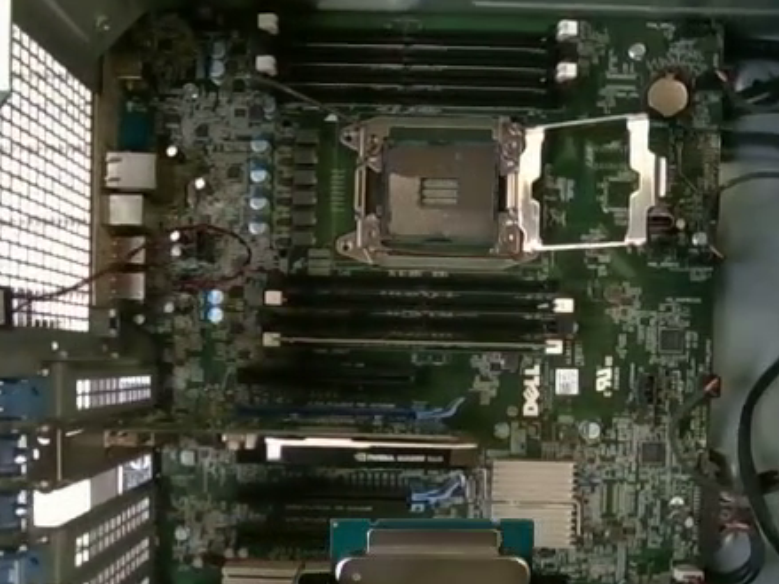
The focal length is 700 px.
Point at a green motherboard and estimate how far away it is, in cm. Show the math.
Pixel: (430, 304)
Edges: (148, 320), (710, 320)
Apparent span = 710 − 148 = 562 px
Real span ≈ 29.2 cm
Distance = focal length × real span / apparent span = 700 × 29.2 / 562 = 36.4 cm
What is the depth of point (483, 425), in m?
0.365
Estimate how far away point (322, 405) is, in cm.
36.4
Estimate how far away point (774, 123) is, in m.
0.375
